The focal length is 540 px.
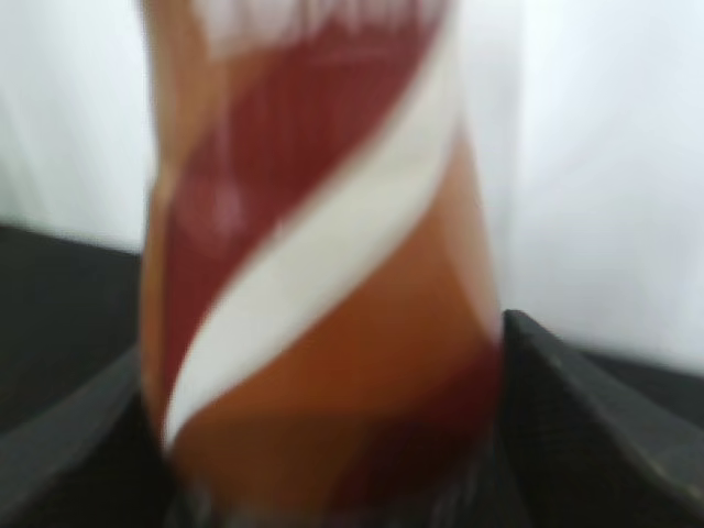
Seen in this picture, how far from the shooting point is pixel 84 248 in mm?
227
